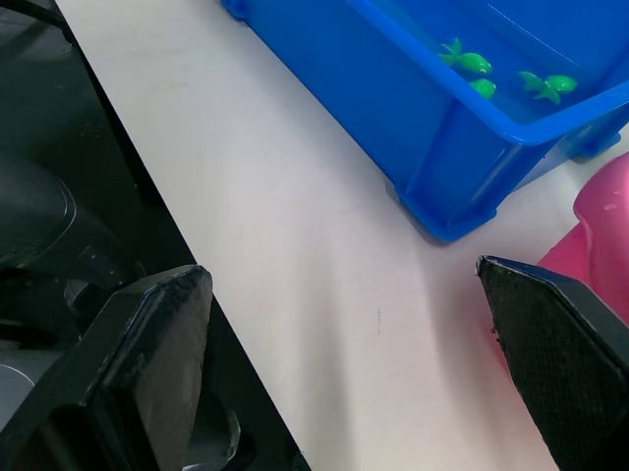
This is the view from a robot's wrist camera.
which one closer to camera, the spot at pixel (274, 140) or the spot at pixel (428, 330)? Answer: the spot at pixel (428, 330)
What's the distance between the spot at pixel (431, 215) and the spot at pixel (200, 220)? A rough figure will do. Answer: around 5 in
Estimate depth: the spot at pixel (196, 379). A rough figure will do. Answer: around 3 in
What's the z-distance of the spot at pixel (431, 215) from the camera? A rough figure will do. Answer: around 9 in
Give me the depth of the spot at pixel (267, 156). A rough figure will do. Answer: around 10 in
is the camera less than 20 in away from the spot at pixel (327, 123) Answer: yes
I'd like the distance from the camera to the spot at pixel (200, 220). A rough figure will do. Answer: around 9 in
